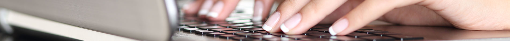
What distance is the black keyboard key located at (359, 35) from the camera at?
29.5 centimetres.
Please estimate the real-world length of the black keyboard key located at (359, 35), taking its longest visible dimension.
1.5 centimetres.
